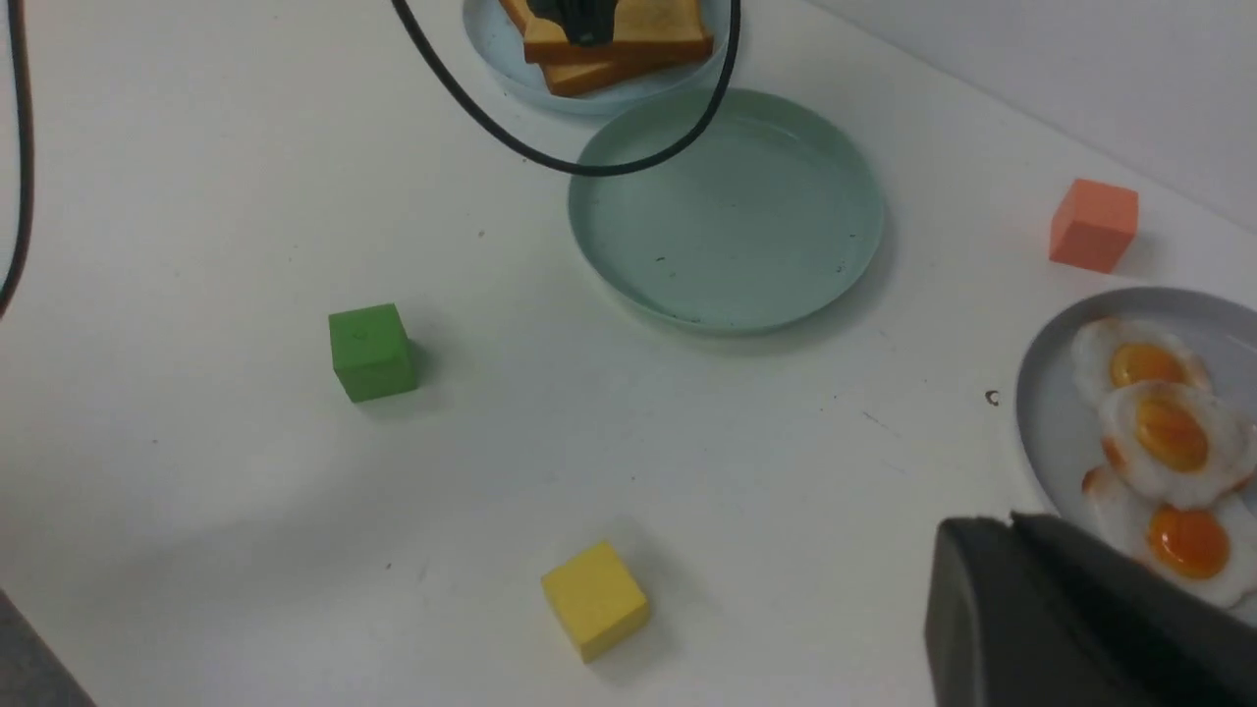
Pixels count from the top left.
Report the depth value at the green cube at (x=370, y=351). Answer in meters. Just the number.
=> 0.454
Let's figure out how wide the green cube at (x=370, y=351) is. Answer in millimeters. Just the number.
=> 40
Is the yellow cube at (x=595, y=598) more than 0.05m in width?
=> No
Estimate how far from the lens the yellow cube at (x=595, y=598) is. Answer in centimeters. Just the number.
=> 39.0
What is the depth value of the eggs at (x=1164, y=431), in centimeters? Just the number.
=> 44.6
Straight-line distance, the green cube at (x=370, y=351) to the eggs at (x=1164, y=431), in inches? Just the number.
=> 15.8
